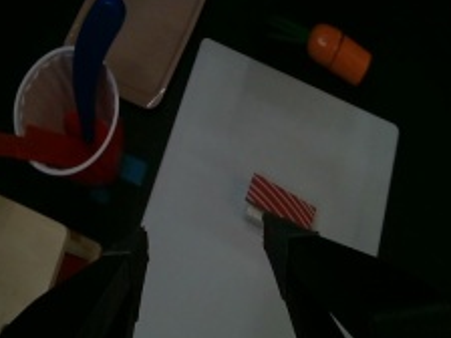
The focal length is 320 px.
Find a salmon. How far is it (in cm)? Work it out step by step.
Position in the image: (280, 202)
Edge pixels: (248, 191), (313, 223)
Size in the image = sqrt((313 - 248)^2 + (223 - 191)^2) = 72 px
Real size ≈ 7.3 cm
Distance from the camera = focal length * real size / size in the image = 320 * 7.3 / 72 = 32.4 cm
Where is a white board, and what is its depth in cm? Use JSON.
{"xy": [244, 228], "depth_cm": 35.5}
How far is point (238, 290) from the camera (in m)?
0.345
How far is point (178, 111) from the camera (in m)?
0.377
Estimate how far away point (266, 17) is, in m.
0.390
